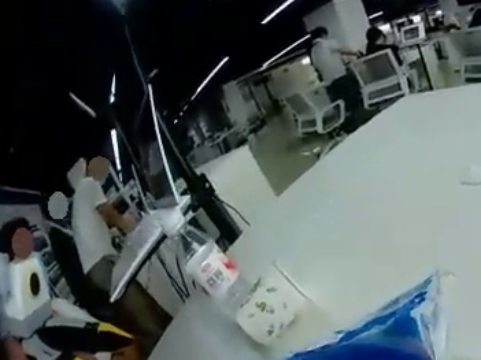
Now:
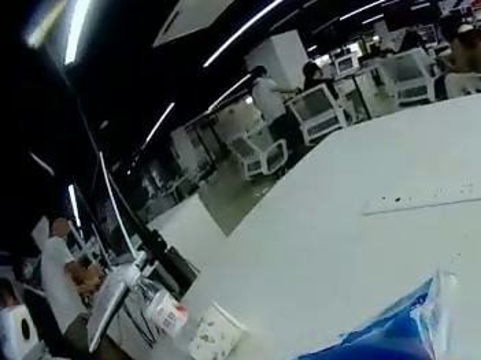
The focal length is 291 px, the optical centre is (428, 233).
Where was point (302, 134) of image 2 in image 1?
[362, 97]
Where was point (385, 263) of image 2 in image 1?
out of view
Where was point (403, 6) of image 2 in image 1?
out of view
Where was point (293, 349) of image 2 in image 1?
hidden
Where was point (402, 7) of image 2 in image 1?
out of view
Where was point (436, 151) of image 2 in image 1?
out of view
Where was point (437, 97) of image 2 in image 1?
out of view
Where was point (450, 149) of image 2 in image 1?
out of view
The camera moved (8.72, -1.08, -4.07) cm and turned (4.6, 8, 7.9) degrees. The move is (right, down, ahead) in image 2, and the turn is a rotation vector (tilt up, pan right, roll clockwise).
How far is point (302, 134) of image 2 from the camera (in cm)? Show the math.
In image 1: (362, 97)
Lens distortion: too large to triangulate
Estimated depth ≈ 275.6 cm
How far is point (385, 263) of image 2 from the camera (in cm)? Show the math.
In image 1: out of view, so can't triangulate
Estimated depth ≈ 35.3 cm
